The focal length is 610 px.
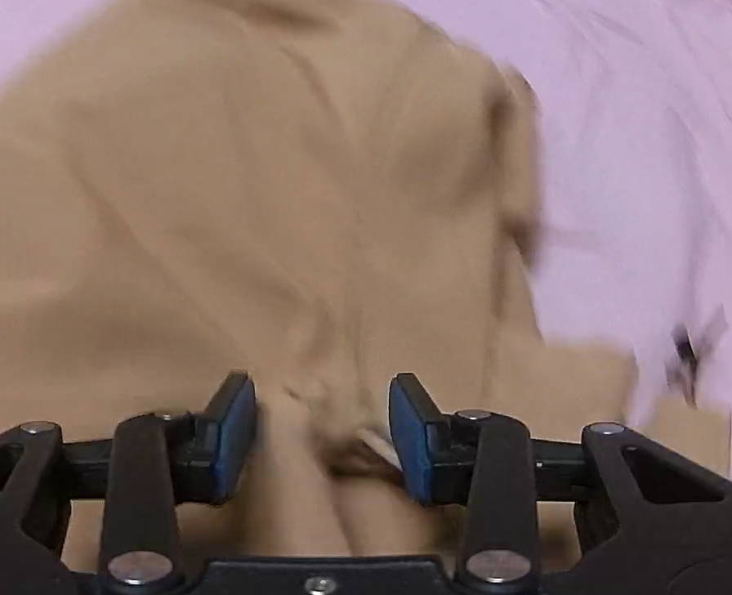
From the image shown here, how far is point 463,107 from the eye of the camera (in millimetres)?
217

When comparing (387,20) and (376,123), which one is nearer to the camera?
(376,123)

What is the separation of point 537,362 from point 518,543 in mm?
103

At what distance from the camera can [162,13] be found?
0.242 m

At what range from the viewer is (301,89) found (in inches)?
8.84

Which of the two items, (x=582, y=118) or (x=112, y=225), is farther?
(x=582, y=118)

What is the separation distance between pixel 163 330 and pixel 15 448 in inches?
2.97

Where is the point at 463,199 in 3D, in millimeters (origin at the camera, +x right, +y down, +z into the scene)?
(35, -34, 212)

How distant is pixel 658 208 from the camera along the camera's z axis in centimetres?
26.2

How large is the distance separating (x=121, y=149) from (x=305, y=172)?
0.219 feet

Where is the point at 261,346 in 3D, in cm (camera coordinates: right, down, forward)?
(-2.8, 1.3, 16.0)

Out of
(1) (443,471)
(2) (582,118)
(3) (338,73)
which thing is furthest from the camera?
(2) (582,118)

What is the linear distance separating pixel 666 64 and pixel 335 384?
12.54 inches

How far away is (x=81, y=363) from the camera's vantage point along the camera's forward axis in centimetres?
14.2

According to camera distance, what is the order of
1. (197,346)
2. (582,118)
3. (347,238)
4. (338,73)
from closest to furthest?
1. (197,346)
2. (347,238)
3. (338,73)
4. (582,118)

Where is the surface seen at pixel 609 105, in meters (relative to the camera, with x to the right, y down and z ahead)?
(0.138, -0.104, 0.310)

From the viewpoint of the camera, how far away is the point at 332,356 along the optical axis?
0.161 metres

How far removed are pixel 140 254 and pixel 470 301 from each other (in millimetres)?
97

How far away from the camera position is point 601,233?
255 millimetres

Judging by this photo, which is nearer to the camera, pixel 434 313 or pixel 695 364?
pixel 434 313

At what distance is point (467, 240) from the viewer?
0.205 meters

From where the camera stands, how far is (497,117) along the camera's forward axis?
0.238 meters

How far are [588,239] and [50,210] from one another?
0.214m
